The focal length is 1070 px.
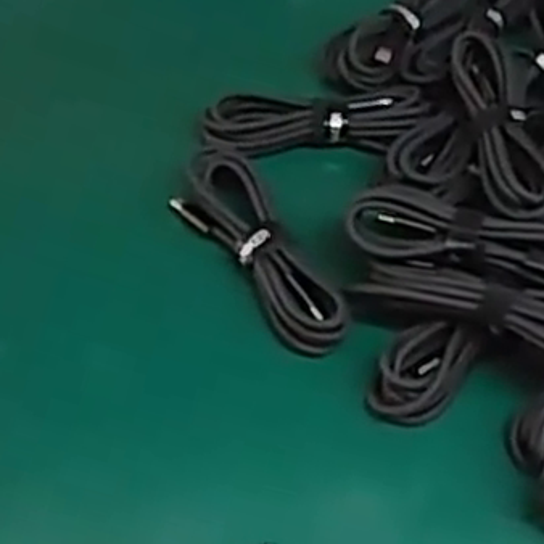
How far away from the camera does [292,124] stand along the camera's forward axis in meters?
0.516

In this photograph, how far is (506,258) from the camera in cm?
44.3

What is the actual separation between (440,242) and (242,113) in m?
0.124

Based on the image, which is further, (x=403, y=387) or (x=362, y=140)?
(x=362, y=140)

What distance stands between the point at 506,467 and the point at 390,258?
98 mm

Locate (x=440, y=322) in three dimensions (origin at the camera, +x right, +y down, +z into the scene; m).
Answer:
(0.071, 0.021, 0.448)

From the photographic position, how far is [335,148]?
1.751 feet

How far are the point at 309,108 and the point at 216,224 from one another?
0.255ft

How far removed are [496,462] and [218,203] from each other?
16.8 centimetres

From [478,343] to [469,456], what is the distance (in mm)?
48

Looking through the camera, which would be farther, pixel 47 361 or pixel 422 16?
pixel 422 16

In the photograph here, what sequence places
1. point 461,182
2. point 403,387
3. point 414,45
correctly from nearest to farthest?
point 403,387, point 461,182, point 414,45

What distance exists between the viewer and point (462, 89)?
1.670 ft

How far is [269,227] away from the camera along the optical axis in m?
0.475

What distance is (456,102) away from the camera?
516 mm

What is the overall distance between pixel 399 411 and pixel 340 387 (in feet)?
0.107

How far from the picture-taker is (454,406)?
1.474ft

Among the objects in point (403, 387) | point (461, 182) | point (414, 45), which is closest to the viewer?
point (403, 387)

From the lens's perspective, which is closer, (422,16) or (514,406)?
(514,406)

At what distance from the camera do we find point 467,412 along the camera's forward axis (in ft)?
1.467

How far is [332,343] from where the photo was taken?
0.464 meters

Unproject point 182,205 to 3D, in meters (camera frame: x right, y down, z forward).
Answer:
(-0.042, -0.031, 0.501)

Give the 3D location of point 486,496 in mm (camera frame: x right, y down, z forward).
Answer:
(86, 90, 432)
